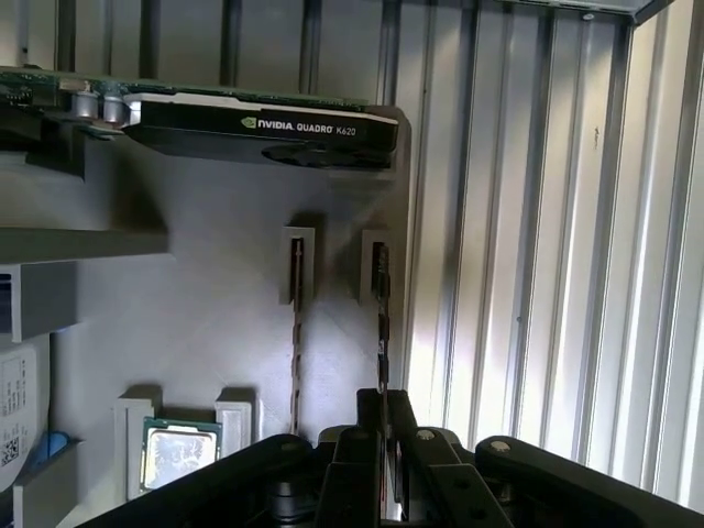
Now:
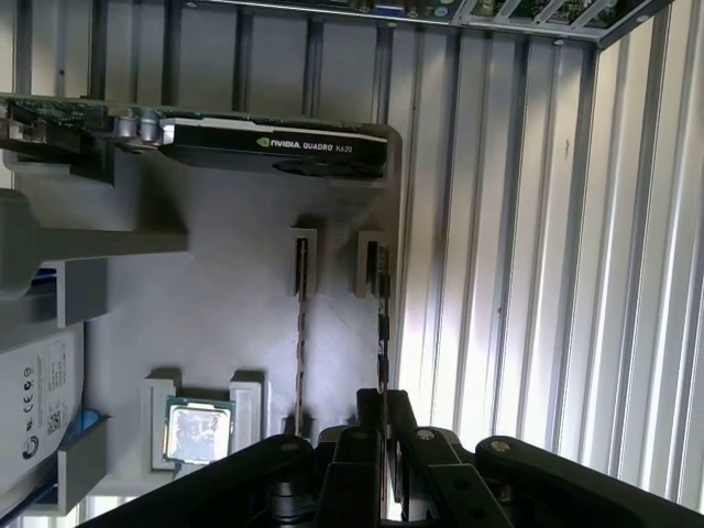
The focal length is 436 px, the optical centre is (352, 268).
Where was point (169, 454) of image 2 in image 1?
[147, 484]
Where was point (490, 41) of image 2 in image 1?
[510, 16]
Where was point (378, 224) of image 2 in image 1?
[385, 222]
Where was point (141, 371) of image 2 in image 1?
[115, 389]
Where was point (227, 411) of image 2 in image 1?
[212, 435]
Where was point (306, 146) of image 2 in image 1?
[300, 128]
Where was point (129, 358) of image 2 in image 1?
[102, 374]
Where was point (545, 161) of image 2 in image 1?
[571, 151]
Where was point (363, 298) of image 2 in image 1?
[367, 306]
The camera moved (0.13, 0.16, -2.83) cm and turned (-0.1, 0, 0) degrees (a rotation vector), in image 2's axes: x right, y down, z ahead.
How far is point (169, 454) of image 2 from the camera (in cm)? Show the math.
In image 1: (147, 484)
Lens distortion: small
With the camera's turn undone = (147, 484) rotated by (0.1, 0, 0) degrees = (147, 483)
Disparity in y = 483 − 454 = 29 px
Pixels from centre = 483 − 268 = 215 px
Depth = (focal length × move down − pixels from centre × move ahead) ÷ disparity = (436 × 0.16 − 215 × (-2.83)) ÷ 29 = (69.76 − (-608.45)) ÷ 29 = 678.21 ÷ 29 = 23.4 cm
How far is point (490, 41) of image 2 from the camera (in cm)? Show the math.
In image 1: (510, 16)
Lens distortion: small
With the camera's turn undone = (510, 16) rotated by (0.1, 0, 0) degrees = (510, 15)
Disparity in y = 15 − 41 = -26 px
Pixels from centre = 15 − 268 = -253 px
Depth = (focal length × move down − pixels from centre × move ahead) ÷ disparity = (436 × 0.16 − (-253) × (-2.83)) ÷ (-26) = (69.76 − 715.99) ÷ (-26) = -646.23 ÷ (-26) = 24.9 cm
